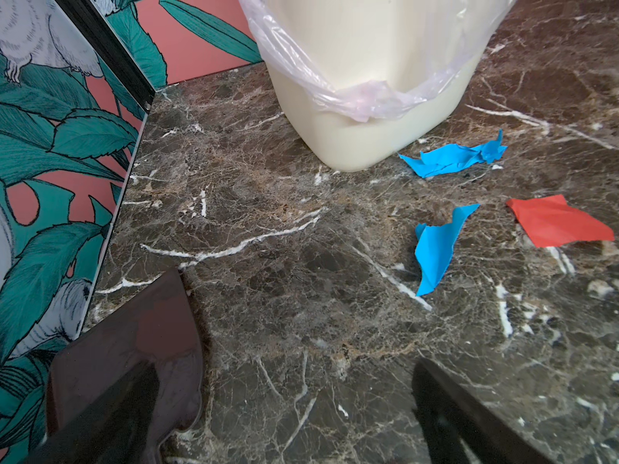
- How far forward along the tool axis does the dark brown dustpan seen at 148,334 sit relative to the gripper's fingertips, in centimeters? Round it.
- 14 cm.
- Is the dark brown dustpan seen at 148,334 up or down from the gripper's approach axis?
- Down.
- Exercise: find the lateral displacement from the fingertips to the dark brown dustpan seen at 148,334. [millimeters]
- 138 mm left.
